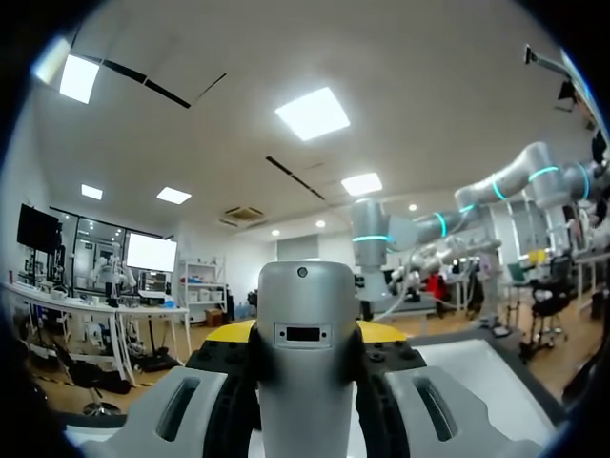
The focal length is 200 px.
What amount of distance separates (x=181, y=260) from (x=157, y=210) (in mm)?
1310

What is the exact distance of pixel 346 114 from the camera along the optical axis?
179.7 centimetres

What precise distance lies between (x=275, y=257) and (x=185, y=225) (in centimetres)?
282.4

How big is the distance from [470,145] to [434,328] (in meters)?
2.97

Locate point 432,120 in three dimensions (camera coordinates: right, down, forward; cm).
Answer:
(146.7, -138.3, 180.0)

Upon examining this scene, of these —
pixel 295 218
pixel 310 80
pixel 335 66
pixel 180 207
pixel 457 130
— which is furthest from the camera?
pixel 295 218

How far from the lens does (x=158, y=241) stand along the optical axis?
70.68 inches

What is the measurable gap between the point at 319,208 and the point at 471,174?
10.917ft

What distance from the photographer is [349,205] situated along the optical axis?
4.28 m

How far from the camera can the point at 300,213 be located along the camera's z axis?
4.68 meters

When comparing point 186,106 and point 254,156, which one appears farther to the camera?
point 254,156

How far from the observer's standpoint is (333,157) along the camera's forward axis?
8.769 feet

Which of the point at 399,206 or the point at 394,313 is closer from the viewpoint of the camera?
the point at 394,313

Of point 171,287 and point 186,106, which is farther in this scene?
point 171,287

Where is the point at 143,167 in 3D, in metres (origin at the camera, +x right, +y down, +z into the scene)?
(-2.512, -1.038, 2.148)

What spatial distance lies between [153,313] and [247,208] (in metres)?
3.13

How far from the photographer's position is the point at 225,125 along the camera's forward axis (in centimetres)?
186.5

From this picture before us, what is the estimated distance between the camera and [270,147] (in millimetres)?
2364

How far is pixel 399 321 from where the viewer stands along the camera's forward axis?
11.432 feet

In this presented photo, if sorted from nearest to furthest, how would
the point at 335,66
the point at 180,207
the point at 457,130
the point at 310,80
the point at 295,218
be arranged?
1. the point at 335,66
2. the point at 310,80
3. the point at 457,130
4. the point at 180,207
5. the point at 295,218

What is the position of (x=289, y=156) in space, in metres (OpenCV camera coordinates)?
(-0.277, -1.089, 2.589)

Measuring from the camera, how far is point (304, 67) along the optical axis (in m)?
1.29

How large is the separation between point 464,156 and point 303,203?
3246mm
